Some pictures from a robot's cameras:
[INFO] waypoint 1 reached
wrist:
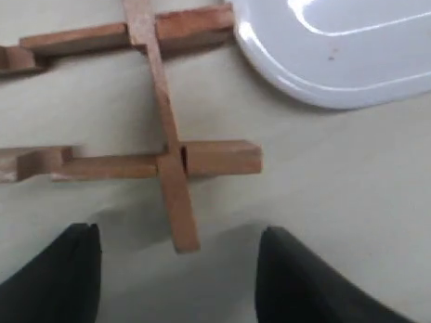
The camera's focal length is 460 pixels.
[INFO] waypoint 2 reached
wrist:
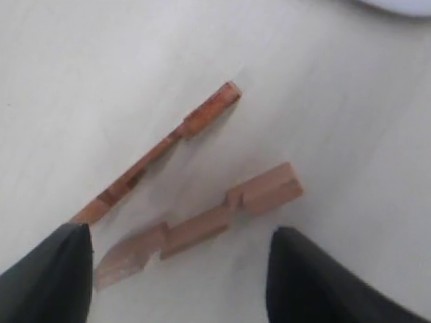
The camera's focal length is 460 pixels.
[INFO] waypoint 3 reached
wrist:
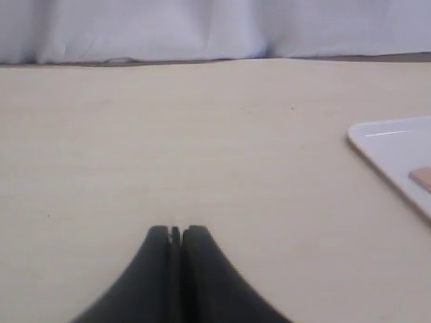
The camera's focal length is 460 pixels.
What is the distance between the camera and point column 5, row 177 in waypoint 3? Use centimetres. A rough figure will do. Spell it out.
Forty-two centimetres.
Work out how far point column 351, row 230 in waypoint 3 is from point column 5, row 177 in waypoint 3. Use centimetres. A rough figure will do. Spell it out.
Thirty-two centimetres.
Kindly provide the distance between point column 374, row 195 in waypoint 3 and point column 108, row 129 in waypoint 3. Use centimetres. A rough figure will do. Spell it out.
Twenty-eight centimetres.
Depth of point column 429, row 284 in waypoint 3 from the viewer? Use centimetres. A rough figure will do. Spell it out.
Thirty-six centimetres.
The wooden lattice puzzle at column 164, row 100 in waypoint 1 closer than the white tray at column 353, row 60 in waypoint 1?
Yes.
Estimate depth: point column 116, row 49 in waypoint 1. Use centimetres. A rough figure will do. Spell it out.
Twelve centimetres.
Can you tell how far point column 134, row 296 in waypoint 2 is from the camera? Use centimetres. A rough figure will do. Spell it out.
Seventeen centimetres.
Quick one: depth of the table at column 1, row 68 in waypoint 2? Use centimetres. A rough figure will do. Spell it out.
Sixteen centimetres.
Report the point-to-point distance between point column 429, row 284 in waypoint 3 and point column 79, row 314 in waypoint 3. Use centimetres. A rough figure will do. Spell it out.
Twenty-six centimetres.
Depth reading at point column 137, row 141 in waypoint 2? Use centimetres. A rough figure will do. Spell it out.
Sixteen centimetres.
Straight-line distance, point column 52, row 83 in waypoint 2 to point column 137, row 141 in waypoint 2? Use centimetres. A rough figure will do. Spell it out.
Four centimetres.
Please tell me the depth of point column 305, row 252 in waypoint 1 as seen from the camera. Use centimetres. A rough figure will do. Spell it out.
Ten centimetres.
